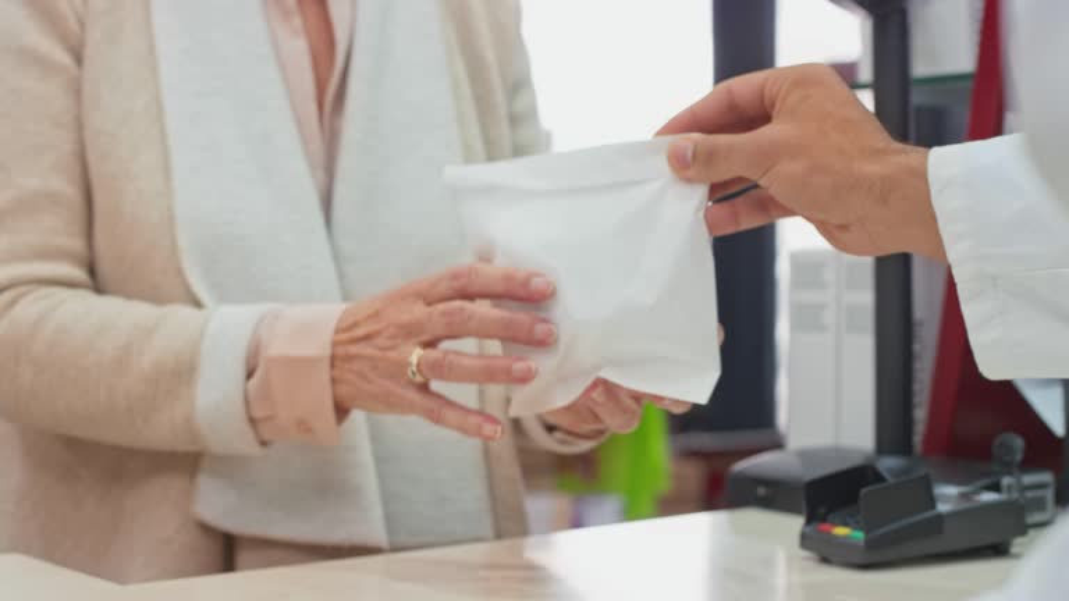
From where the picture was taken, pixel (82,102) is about 145 centimetres away.
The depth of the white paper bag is 120 centimetres.
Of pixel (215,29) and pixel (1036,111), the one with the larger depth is pixel (215,29).
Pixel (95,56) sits 146 centimetres from the camera.
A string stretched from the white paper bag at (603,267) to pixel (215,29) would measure 48 centimetres.
